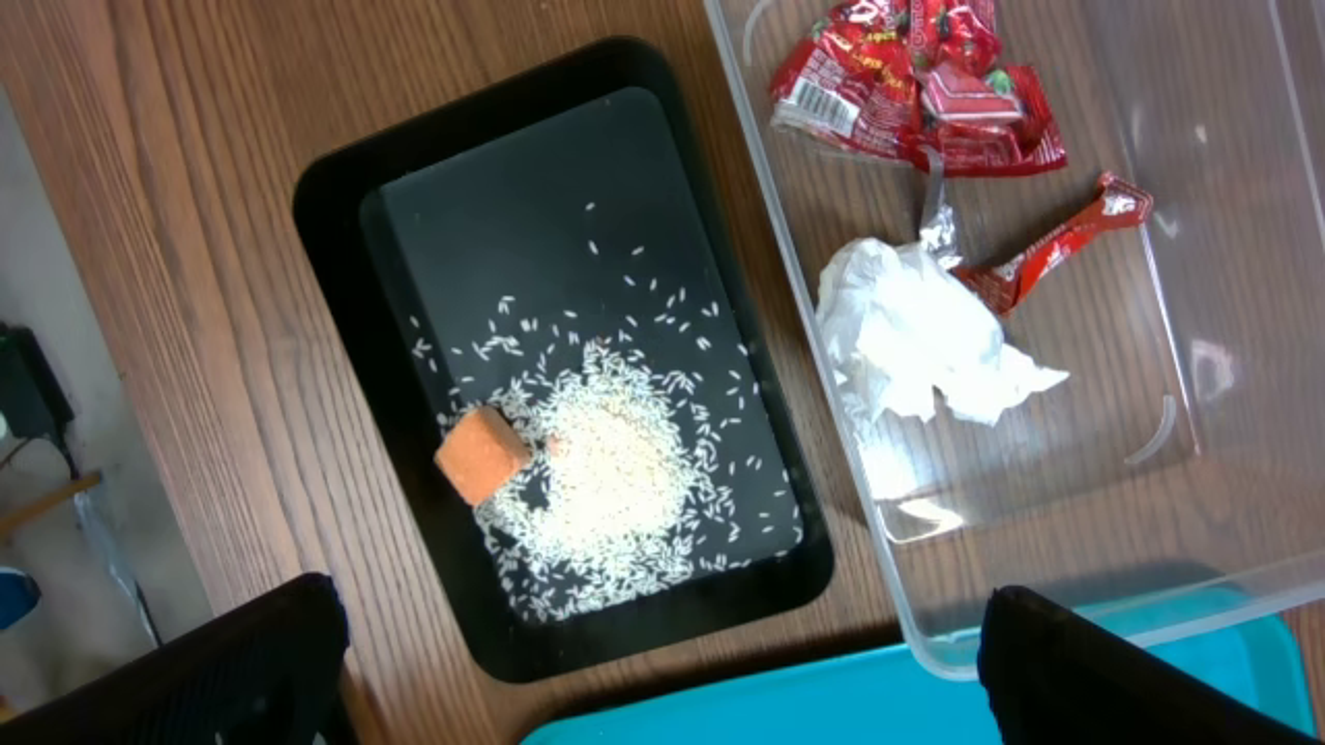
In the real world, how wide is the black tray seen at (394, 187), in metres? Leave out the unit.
0.189
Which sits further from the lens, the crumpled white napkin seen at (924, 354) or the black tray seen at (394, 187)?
black tray
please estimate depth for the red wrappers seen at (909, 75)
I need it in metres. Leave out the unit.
0.292
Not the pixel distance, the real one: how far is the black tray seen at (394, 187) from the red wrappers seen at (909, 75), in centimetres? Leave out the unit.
25.0
